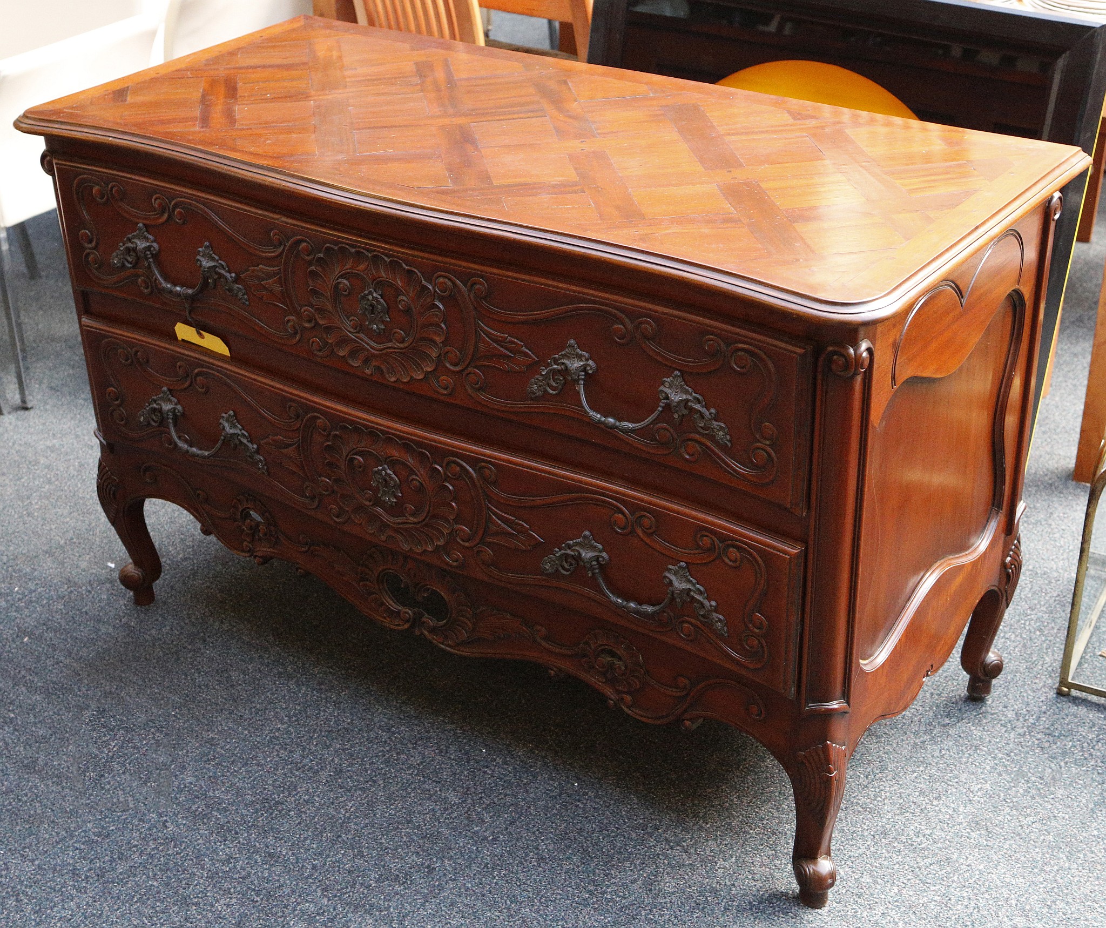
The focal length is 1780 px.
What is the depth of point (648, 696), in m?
2.551
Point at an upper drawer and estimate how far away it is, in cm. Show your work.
Pixel: (453, 335)
Opposite edges: (66, 224), (808, 435)
Size in pixels = √((808 - 66)² + (435 - 224)²) = 771 px
Physical size ≈ 105.4 cm
Depth = focal length × physical size / size in pixels = 1780 × 105.4 / 771 = 243.3 cm
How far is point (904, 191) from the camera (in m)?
2.356
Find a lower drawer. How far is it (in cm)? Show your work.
Pixel: (452, 502)
Opposite edges: (93, 381), (795, 624)
Size in pixels = √((795 - 93)² + (624 - 381)²) = 743 px
Physical size ≈ 107.1 cm
Depth = focal length × physical size / size in pixels = 1780 × 107.1 / 743 = 256.6 cm
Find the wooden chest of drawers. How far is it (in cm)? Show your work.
Pixel: (577, 367)
Opposite edges: (65, 213), (1018, 499)
Size in pixels = √((1018 - 65)² + (499 - 213)²) = 995 px
Physical size ≈ 138.7 cm
Depth = focal length × physical size / size in pixels = 1780 × 138.7 / 995 = 248.1 cm
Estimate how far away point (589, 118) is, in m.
2.645
